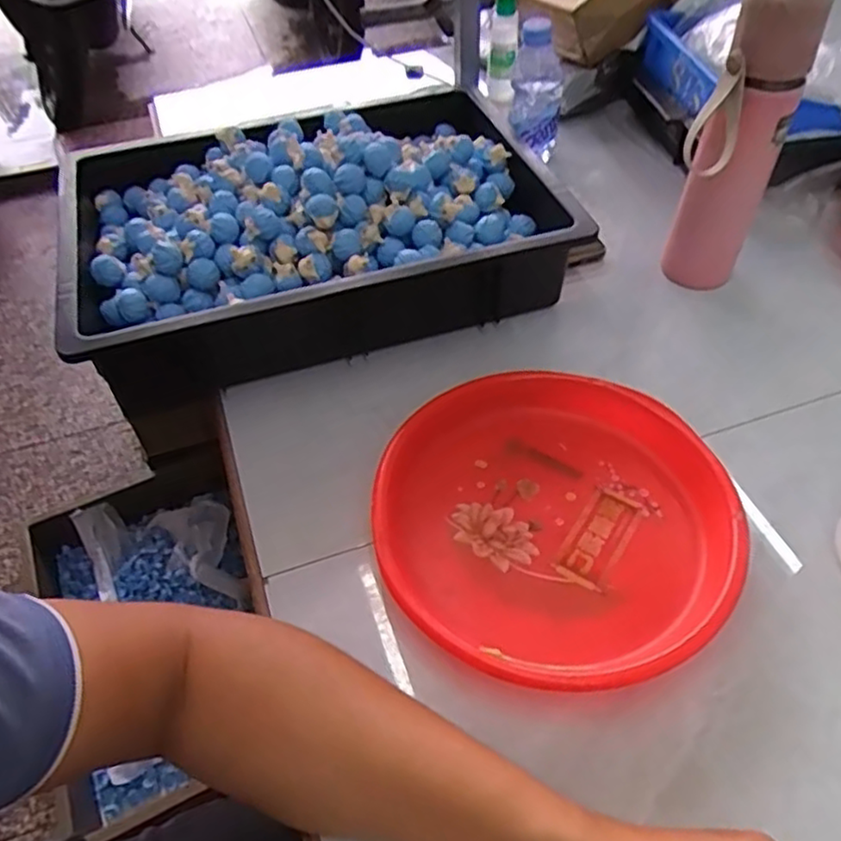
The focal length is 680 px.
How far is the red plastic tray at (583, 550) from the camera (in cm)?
48.8
